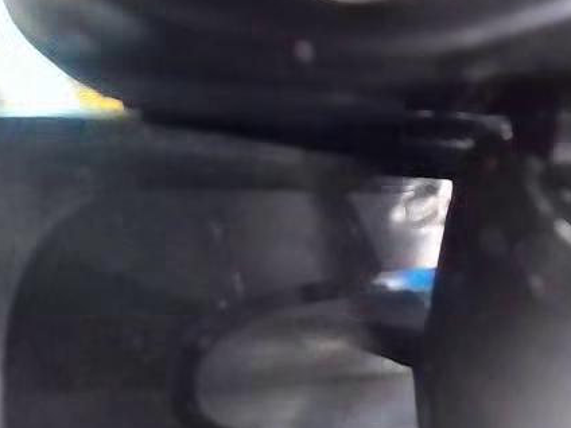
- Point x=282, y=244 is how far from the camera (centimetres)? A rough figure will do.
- 7 centimetres or so.
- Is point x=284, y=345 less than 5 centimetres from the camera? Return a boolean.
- false
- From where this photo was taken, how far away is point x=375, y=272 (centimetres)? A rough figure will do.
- Point x=375, y=272 sits about 7 centimetres away.
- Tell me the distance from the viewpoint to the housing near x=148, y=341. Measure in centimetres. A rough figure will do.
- Roughly 7 centimetres.
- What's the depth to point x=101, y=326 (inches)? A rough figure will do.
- I'd estimate 3 inches.
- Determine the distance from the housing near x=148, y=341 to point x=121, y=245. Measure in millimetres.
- Straight line: 17 millimetres.
